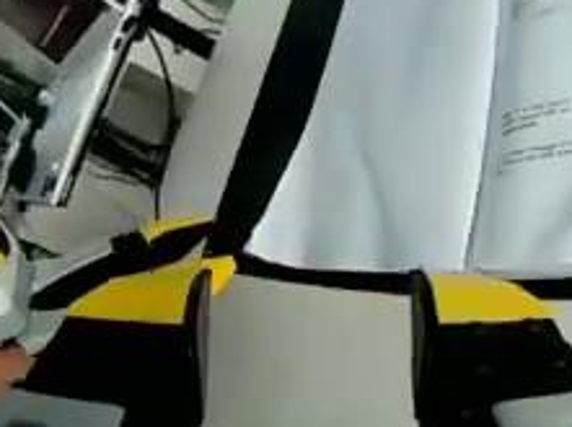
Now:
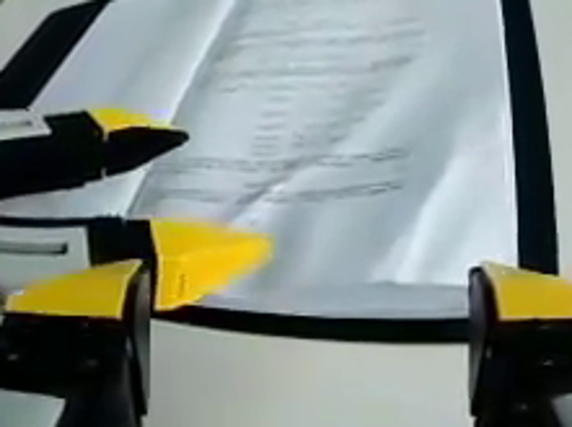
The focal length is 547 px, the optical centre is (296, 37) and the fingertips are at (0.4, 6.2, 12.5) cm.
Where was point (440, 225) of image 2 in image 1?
out of view
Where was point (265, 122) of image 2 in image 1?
out of view
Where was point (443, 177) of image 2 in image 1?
out of view
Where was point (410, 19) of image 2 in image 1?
out of view
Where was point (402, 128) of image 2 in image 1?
out of view
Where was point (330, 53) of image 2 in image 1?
out of view
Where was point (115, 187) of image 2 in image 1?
[455, 162]
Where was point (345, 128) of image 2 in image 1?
out of view
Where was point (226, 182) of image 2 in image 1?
out of view
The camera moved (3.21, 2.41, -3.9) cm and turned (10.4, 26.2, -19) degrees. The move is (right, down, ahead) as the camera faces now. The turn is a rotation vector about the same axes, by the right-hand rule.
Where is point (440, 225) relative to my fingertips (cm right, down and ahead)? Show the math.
Same point in image 1: out of view, so can't triangulate
Depth ~ 18.6 cm
Right of the camera ~ 5.2 cm
Down from the camera ~ 6.9 cm
From the fingertips = (right, down, depth) - fingertips = (5.2, 6.9, 18.6) - (0.4, 6.2, 12.5) = (4.8, 0.7, 6.1) cm
If I closed now, would that point be between the fingertips? no
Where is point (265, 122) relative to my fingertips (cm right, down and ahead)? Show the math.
Same point in image 1: out of view, so can't triangulate
Depth ~ 27.5 cm
Right of the camera = (x - centre x) * depth / focal length = (265 - 296) * 27.5 / 547 = -1.6 cm
Down from the camera = (y - centre y) * depth / focal length = (122 - 37) * 27.5 / 547 = 4.3 cm
From the fingertips = (right, down, depth) - fingertips = (-1.6, 4.3, 27.5) - (0.4, 6.2, 12.5) = (-2.0, -1.9, 15.0) cm
If I closed now, would that point be between the fingertips? no
